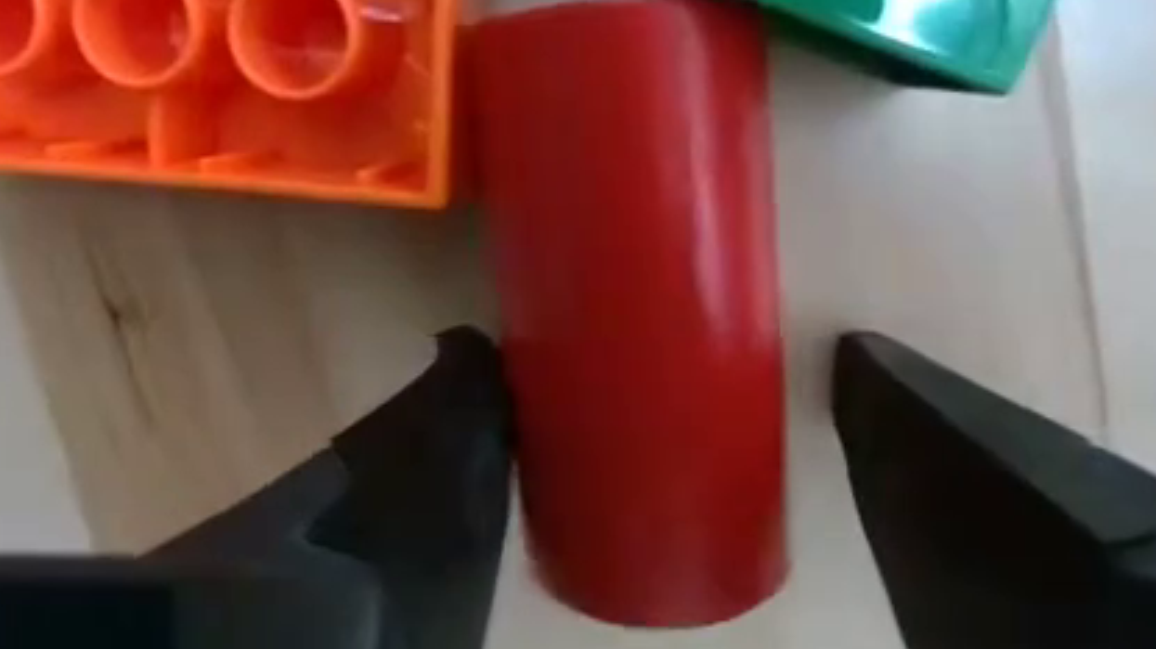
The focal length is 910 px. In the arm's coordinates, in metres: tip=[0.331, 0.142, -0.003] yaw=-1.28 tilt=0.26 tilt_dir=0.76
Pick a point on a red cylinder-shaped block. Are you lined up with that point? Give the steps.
Red cylinder-shaped block: at (630, 305)
Where the gripper would land: (682, 376)
Error right in the image ~ -0.004 m
Error up in the image ~ 0.015 m
Image right, in the arm's axes = (cos(yaw), sin(yaw)) = (cos(-1.28), sin(-1.28)) = (0.287, -0.958)
Image up, in the arm's axes = (-sin(yaw), cos(yaw)) = (0.958, 0.287)
Move = error right * image right + error up * image up = -0.004 * (0.287, -0.958) + 0.015 * (0.958, 0.287) = (0.013, 0.008) m
New position = tip + move = (0.331, 0.142) + (0.013, 0.008) = (0.344, 0.150) m
Length of the move = sqrt(0.013**2 + 0.008**2) = 0.015 m
Lined up (within 0.02 m)? 0.015 < 0.02, so yes
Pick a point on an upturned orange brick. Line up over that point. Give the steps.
Upturned orange brick: at (135, 15)
Where the gripper would land: (682, 376)
Error right in the image ~ -0.054 m
Error up in the image ~ 0.041 m
Image right, in the arm's axes = (cos(yaw), sin(yaw)) = (cos(-1.28), sin(-1.28)) = (0.287, -0.958)
Image up, in the arm's axes = (-sin(yaw), cos(yaw)) = (0.958, 0.287)
Move = error right * image right + error up * image up = -0.054 * (0.287, -0.958) + 0.041 * (0.958, 0.287) = (0.024, 0.063) m
New position = tip + move = (0.331, 0.142) + (0.024, 0.063) = (0.355, 0.205) m
Length of the move = sqrt(0.024**2 + 0.063**2) = 0.067 m
Lined up already (within 0.02 m)? 0.067 >= 0.02, so no
